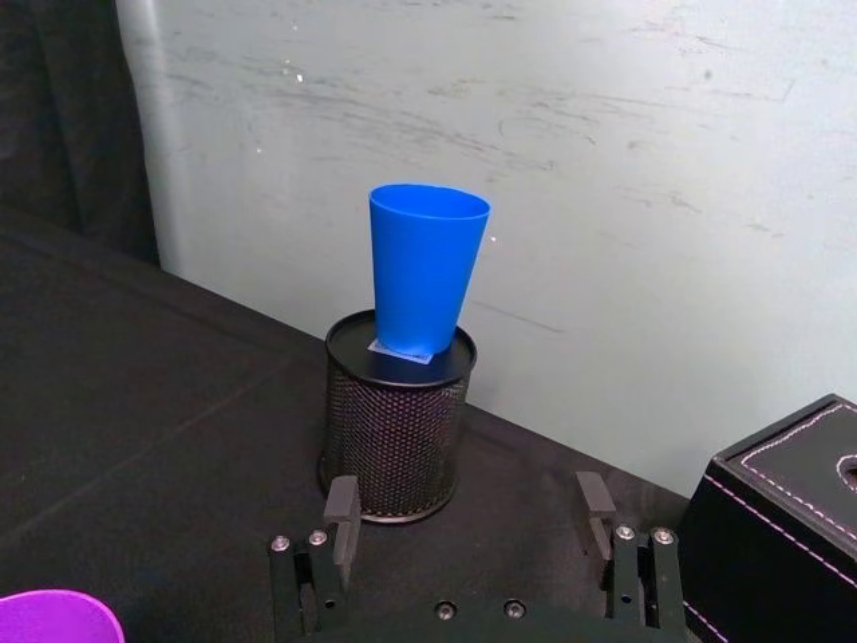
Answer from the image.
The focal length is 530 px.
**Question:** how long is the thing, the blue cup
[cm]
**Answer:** 9.9 cm

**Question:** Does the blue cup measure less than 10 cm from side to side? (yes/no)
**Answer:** Yes

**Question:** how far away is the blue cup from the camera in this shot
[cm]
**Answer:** 25.8 cm

